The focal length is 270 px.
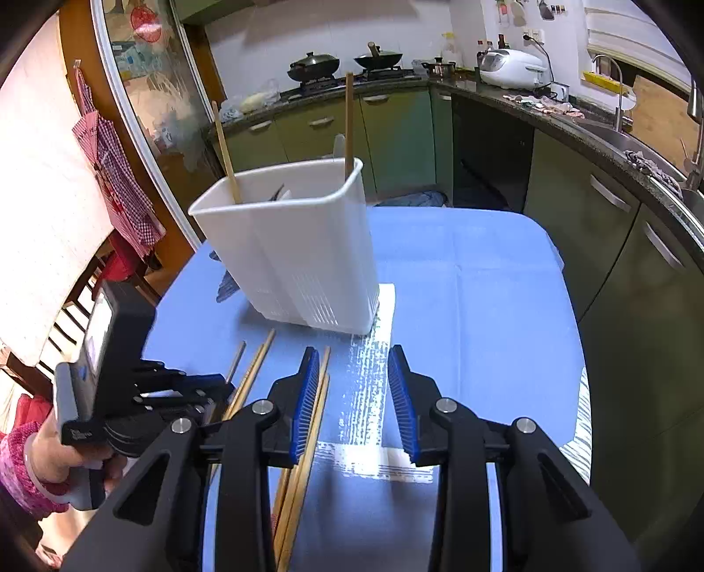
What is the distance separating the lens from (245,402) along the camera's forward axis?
0.793 ft

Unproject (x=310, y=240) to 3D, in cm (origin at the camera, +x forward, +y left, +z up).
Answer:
(17.8, 2.6, 3.4)

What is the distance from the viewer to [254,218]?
174mm

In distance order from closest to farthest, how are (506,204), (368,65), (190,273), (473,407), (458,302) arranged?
(473,407)
(458,302)
(190,273)
(506,204)
(368,65)

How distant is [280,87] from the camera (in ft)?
4.861

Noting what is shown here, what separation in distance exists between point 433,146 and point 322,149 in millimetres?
672

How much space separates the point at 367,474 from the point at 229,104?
6.293ft

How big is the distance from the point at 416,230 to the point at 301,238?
0.229 metres

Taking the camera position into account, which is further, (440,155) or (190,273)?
(440,155)

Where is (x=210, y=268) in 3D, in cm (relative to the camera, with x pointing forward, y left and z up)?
(41.1, 23.4, 3.8)

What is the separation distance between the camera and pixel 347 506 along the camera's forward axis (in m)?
0.165

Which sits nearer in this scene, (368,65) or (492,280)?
(492,280)

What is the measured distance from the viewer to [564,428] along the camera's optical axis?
6.22 inches

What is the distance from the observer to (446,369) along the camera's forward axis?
228 millimetres

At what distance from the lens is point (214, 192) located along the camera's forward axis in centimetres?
22.0

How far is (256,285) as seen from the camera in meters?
0.251

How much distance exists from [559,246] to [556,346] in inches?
23.45

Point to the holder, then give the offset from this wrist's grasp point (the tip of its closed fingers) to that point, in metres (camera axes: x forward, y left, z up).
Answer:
(299,255), offset (0.066, 0.038, 0.062)

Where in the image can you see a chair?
[79, 288]
